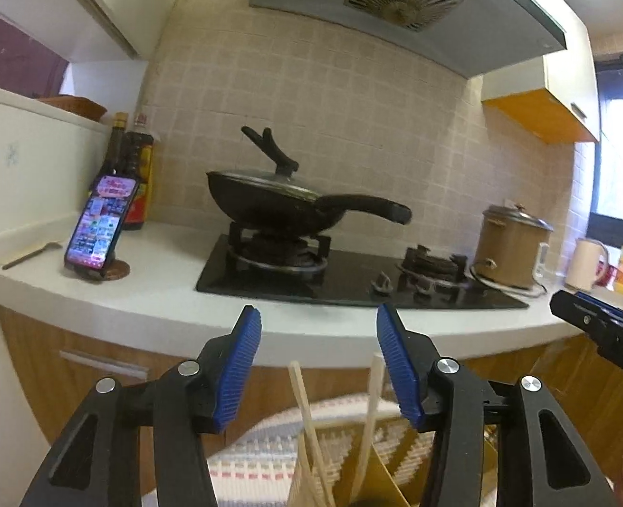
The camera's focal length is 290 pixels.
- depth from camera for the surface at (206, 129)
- ~31.0 inches
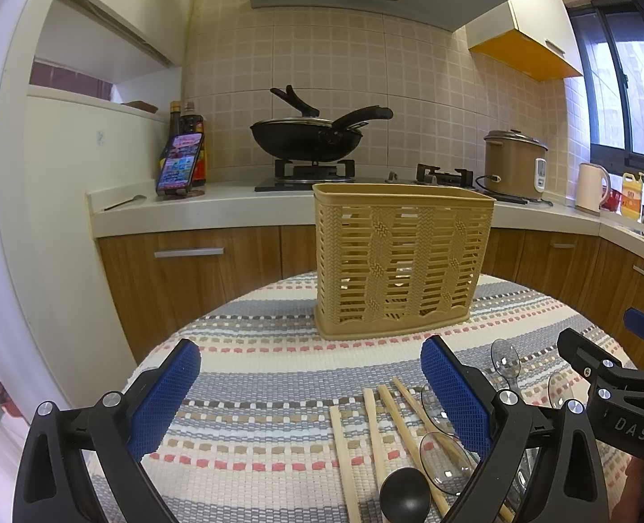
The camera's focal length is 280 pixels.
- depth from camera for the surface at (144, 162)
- ~24.5 inches
